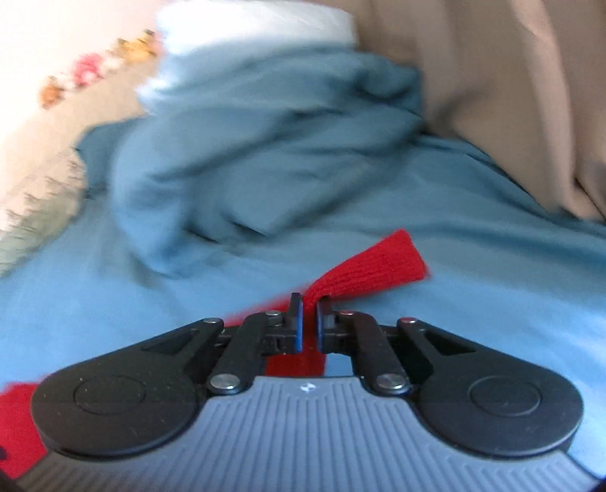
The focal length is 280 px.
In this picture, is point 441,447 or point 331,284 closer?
point 441,447

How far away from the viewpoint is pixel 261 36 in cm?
32.2

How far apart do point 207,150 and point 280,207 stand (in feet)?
0.34

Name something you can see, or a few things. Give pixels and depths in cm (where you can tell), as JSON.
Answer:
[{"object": "narrow red ribbed sleeve cuff", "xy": [378, 260]}, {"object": "beige curtain", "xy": [511, 94], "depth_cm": 24.6}]

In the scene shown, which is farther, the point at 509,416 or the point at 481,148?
the point at 481,148

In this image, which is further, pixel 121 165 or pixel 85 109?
pixel 85 109

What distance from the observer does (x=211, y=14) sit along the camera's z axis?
0.938 feet

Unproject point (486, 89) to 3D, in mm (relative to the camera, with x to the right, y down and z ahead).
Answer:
(239, -199, 283)

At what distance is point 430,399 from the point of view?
0.05 meters

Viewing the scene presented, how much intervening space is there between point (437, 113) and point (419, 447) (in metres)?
0.49

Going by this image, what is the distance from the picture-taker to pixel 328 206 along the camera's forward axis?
13.26 inches

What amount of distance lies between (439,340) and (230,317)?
18.8 centimetres

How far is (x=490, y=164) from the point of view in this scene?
33.4cm

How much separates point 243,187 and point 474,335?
264 millimetres

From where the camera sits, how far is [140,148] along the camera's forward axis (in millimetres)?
271

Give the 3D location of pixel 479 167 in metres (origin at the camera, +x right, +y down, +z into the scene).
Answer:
(0.237, -0.097, 0.330)

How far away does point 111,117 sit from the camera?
1062mm

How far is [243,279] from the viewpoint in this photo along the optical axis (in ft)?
0.86
